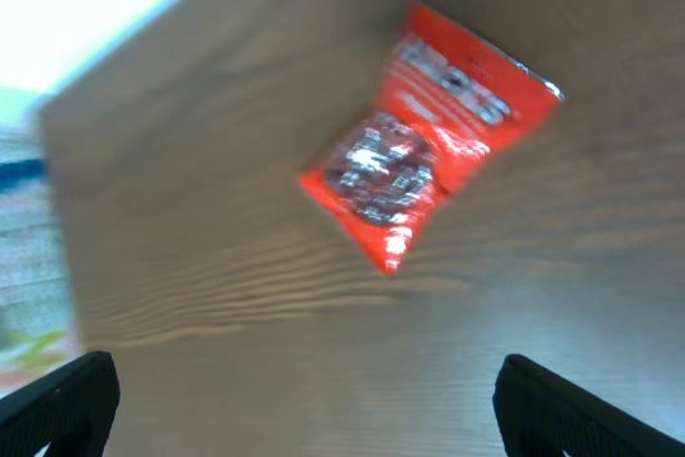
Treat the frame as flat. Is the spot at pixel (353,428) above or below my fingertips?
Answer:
In the frame, the spot at pixel (353,428) is below the fingertips.
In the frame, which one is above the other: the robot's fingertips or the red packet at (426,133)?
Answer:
In the frame, the red packet at (426,133) is above the robot's fingertips.
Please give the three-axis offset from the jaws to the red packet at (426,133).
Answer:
Go 84 mm right, 7 mm up and 207 mm forward.
